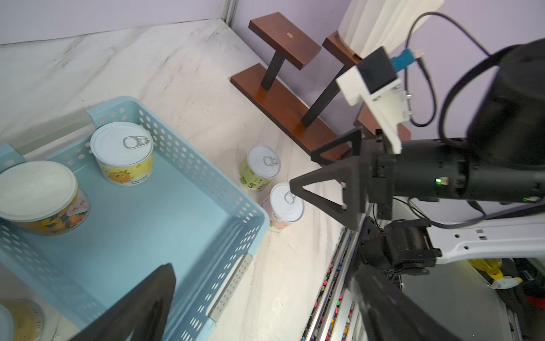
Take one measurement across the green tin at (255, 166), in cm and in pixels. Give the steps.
Actual size ≈ 6.7 cm
Edges: (244, 159), (273, 177)
Size in the image = √((273 - 244)² + (177 - 159)²) = 34 px
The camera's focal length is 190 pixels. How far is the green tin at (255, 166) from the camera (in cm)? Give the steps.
Distance = focal length · actual size / size in the image = 190 · 6.7 / 34 = 37.4 cm
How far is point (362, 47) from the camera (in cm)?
36.2
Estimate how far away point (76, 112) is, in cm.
33.4
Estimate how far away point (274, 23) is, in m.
0.47
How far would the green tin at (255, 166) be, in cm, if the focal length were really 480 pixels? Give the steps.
Distance = focal length · actual size / size in the image = 480 · 6.7 / 34 = 94.6 cm
